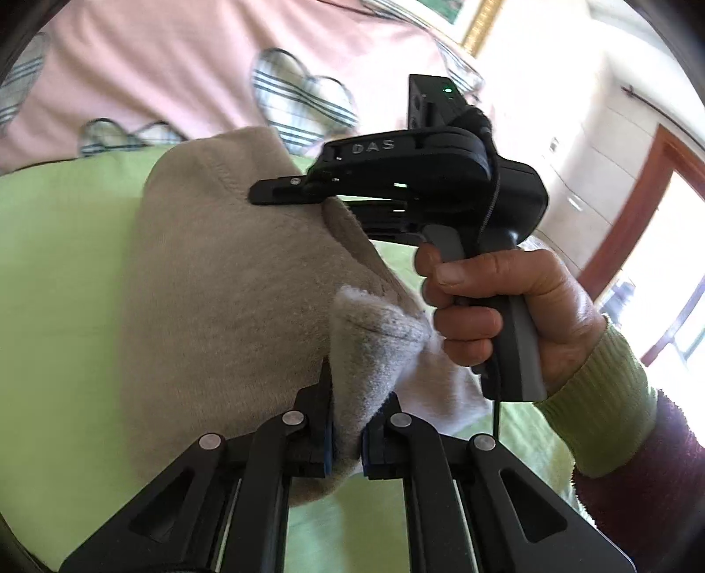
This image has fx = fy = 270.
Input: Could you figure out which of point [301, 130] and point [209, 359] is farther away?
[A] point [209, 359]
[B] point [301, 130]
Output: [B] point [301, 130]
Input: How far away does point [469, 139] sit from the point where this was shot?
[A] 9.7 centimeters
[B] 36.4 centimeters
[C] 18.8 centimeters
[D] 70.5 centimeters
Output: [A] 9.7 centimeters
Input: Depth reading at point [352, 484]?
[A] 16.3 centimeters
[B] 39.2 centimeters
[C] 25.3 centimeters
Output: [A] 16.3 centimeters
